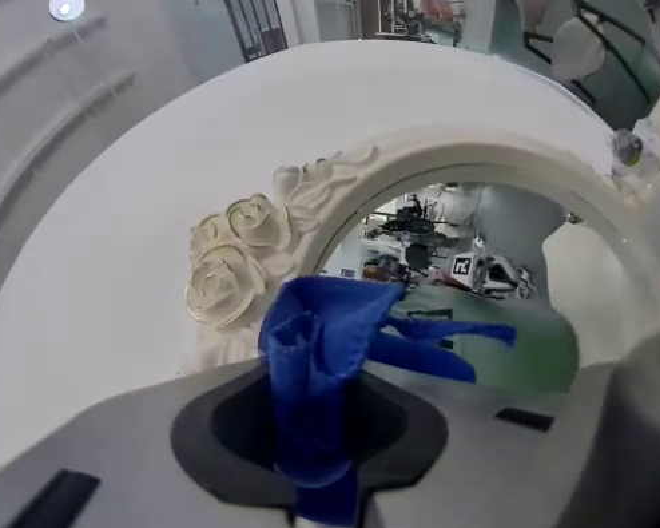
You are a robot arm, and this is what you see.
### I want to know how far the spot at pixel 321,389 is from the camera. A rough figure will do. Spell it out.
six centimetres

### I want to know how far the cloth located at 322,341 is from the camera. A rough figure will do. Spell it out.
seven centimetres

### I want to know how far the spot at pixel 319,385 is from the camera. A rough figure will do. Spell it out.
six centimetres

